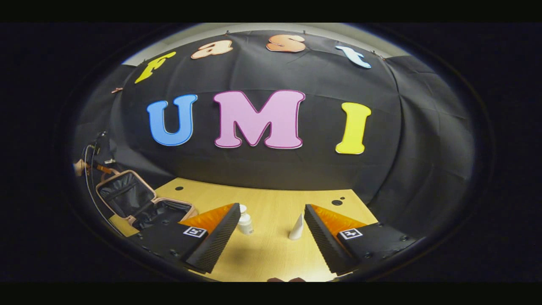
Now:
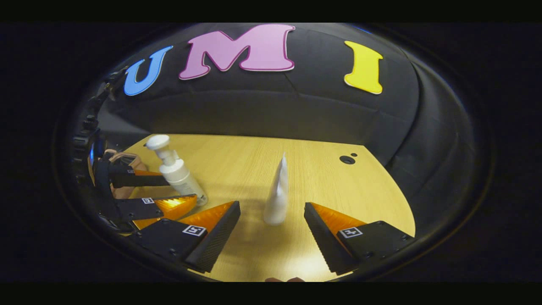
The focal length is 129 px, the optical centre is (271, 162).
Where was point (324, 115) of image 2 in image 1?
[320, 174]
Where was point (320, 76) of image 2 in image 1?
[319, 148]
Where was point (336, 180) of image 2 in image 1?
hidden
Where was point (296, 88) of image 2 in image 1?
[302, 159]
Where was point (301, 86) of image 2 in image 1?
[305, 158]
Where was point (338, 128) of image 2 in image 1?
[331, 181]
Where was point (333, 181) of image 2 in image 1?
hidden
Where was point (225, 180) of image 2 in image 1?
[262, 224]
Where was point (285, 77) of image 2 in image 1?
[295, 152]
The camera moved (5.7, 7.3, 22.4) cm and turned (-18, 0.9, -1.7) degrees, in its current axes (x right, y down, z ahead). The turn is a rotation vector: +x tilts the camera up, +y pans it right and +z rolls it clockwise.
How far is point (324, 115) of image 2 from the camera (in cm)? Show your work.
In image 1: (320, 174)
Lens distortion: too large to triangulate
Depth: about 39.9 cm
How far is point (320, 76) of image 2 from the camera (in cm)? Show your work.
In image 1: (319, 148)
Lens distortion: too large to triangulate
Depth: about 28.0 cm
